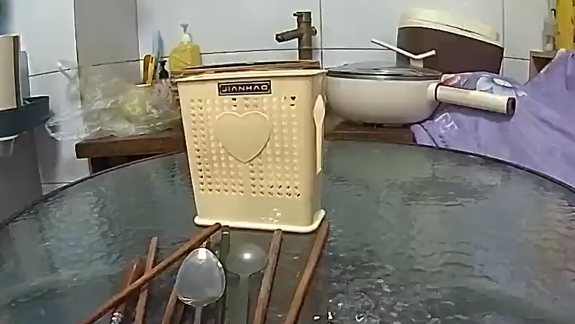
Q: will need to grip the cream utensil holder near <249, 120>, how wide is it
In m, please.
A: Something like 0.136 m.
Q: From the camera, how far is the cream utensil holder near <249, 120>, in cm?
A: About 41.9 cm.
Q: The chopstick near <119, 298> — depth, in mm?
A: It's roughly 317 mm from the lens.
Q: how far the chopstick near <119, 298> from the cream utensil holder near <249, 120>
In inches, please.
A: About 8.0 in apart.
